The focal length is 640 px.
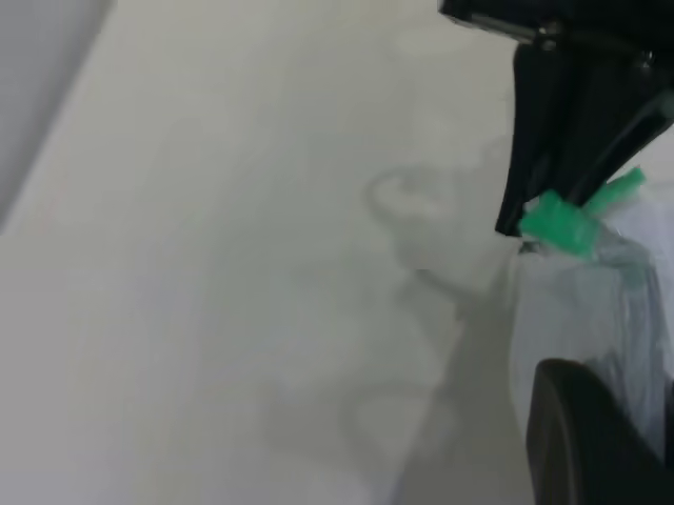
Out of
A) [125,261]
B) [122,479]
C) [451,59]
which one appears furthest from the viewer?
[451,59]

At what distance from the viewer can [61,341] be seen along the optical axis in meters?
0.34

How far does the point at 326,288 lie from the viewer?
1.180 ft

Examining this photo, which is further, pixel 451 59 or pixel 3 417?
pixel 451 59

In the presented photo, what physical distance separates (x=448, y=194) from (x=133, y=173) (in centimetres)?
20.0

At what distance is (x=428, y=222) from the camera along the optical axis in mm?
385

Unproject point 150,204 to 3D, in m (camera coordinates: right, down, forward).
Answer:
(-0.119, -0.034, 0.398)

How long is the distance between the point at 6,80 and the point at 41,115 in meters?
0.03

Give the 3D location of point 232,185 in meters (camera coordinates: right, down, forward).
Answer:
(-0.070, -0.047, 0.406)

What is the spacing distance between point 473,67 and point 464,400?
258 mm

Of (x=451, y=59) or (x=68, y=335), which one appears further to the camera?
(x=451, y=59)

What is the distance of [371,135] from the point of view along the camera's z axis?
16.94 inches

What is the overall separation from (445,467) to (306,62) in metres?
0.31

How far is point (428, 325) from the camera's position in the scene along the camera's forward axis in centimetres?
34.4

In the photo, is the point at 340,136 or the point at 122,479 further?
the point at 340,136

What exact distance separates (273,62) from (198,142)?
0.307 feet

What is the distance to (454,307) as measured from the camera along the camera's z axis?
0.35 m

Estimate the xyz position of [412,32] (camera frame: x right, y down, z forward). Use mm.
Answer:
(52, -174, 494)

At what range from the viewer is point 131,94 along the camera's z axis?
459 mm

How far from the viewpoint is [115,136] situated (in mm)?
434

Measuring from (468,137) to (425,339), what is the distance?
155 millimetres

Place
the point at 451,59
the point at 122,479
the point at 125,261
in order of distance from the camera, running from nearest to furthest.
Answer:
the point at 122,479 → the point at 125,261 → the point at 451,59

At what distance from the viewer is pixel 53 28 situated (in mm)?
468
